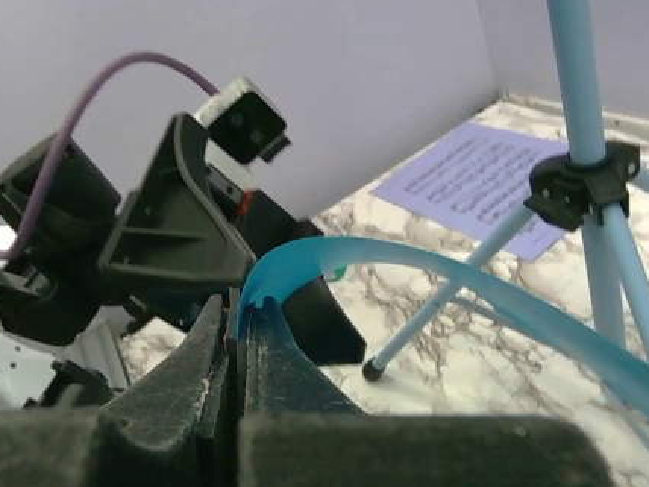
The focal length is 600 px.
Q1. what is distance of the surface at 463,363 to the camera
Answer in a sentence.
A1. The surface at 463,363 is at a depth of 59.7 centimeters.

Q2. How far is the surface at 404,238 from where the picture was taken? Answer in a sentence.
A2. Seen from the camera, the surface at 404,238 lies at a depth of 78.6 centimeters.

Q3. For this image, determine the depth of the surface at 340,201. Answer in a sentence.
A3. The distance between the lens and the surface at 340,201 is 96.5 centimeters.

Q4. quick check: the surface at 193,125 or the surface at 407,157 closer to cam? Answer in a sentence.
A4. Weighing the surface at 193,125 against the surface at 407,157 for camera distance, the nearer is the surface at 193,125.

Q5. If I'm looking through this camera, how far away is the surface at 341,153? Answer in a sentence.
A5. The camera is separated from the surface at 341,153 by 93.7 centimeters.

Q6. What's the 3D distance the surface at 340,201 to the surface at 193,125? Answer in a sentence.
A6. The estimated distance from the surface at 193,125 to the surface at 340,201 is 65.4 centimeters.

